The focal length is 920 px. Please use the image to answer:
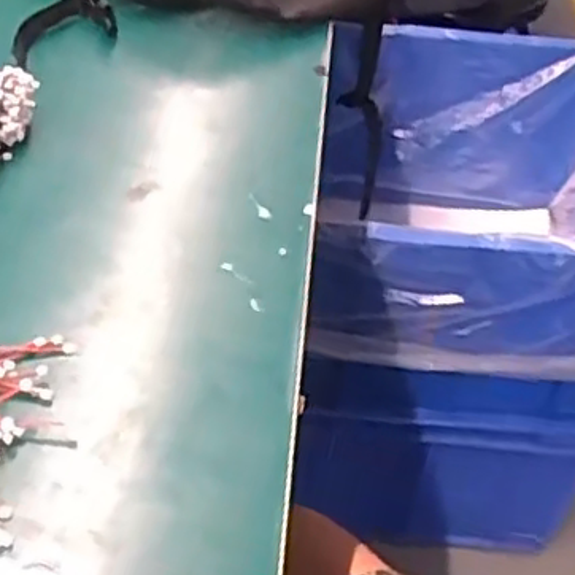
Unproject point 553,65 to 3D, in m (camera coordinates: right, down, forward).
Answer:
(0.344, -0.287, 1.183)

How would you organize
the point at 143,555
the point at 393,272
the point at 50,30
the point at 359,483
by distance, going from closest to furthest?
the point at 143,555, the point at 50,30, the point at 393,272, the point at 359,483

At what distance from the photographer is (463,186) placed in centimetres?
131.0

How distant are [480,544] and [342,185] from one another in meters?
0.54

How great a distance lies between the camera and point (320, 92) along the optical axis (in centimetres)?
75.8

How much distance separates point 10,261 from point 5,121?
0.378 feet

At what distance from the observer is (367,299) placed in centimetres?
94.0

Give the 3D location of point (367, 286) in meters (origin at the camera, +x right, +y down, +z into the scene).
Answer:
(0.081, -0.001, 0.929)

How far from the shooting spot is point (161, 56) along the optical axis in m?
0.79

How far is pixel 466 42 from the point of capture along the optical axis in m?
1.19

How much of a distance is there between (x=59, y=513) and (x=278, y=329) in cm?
17.0

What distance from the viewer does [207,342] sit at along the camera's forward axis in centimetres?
54.5

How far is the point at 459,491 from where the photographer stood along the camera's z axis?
1.20 metres

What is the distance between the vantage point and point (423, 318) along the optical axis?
0.95m

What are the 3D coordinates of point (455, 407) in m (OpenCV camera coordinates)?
(0.193, 0.138, 1.067)

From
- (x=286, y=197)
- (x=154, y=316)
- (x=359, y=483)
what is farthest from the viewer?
(x=359, y=483)

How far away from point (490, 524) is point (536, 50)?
2.072 feet

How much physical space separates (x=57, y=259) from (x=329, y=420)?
1.825ft

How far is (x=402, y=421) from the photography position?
3.576ft

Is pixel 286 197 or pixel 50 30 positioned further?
pixel 50 30

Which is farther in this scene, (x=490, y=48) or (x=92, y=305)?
(x=490, y=48)

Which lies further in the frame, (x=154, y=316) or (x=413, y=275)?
(x=413, y=275)

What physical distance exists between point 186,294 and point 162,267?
0.03 metres
